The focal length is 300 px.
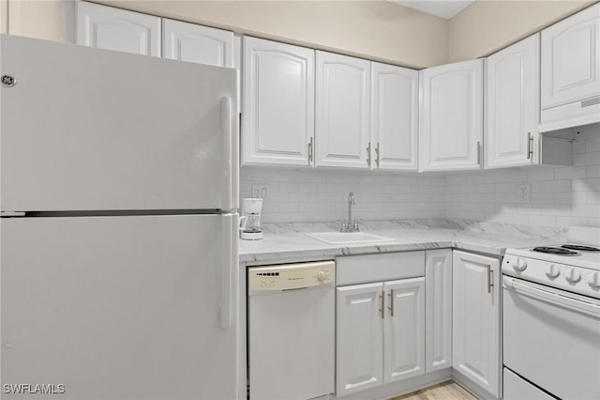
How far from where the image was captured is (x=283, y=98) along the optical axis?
6.27ft

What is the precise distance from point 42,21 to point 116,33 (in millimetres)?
301

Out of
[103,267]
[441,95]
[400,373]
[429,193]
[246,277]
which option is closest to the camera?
[103,267]

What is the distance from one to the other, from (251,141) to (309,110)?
0.45 m

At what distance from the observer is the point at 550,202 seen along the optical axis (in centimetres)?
197

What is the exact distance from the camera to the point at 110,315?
914mm

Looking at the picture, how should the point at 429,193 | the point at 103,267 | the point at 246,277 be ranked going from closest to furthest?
the point at 103,267 → the point at 246,277 → the point at 429,193

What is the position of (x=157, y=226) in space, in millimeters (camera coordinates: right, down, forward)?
(-457, 85, 950)

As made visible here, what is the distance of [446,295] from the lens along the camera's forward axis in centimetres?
188

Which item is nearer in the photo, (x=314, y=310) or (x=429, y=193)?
(x=314, y=310)

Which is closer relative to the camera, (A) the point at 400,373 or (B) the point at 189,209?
(B) the point at 189,209

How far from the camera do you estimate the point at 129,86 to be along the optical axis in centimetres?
92

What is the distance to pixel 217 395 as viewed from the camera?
3.36 feet

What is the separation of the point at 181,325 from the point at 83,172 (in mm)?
563

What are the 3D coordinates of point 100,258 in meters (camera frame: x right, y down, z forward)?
(-0.60, 0.18, 0.90)

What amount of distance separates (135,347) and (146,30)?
1.58m

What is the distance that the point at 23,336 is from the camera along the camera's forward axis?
85cm

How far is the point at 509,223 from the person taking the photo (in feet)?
7.25

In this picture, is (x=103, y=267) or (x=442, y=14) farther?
(x=442, y=14)

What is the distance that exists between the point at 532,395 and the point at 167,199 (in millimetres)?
1911

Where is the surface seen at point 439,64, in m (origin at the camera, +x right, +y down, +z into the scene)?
(1.10, -1.07, 2.36)

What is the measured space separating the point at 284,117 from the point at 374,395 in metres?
1.79

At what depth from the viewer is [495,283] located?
1642 millimetres
